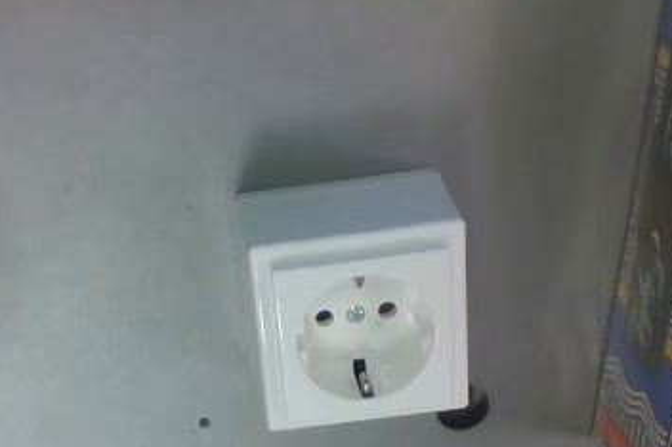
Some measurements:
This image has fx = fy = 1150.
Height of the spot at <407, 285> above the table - 5.1 cm
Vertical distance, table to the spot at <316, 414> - 5.1 cm
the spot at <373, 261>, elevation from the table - 5.3 cm
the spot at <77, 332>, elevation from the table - 0.0 cm
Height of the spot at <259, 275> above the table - 4.7 cm
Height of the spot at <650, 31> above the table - 0.0 cm
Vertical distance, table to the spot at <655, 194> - 2.0 cm
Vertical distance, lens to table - 34.9 cm
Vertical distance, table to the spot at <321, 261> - 5.0 cm
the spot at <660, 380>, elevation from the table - 4.6 cm
